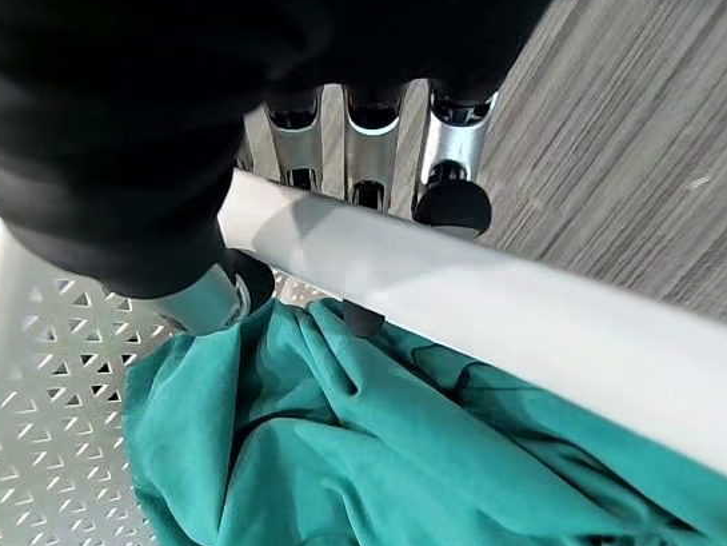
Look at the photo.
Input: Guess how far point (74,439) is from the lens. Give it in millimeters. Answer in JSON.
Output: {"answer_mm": 146}
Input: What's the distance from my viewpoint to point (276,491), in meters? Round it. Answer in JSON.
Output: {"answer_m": 0.15}
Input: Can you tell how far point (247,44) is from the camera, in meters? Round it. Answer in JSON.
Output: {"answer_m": 0.05}
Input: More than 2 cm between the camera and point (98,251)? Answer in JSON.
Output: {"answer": true}
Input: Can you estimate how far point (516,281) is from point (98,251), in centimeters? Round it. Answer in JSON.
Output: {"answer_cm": 8}
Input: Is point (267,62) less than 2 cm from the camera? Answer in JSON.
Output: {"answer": false}
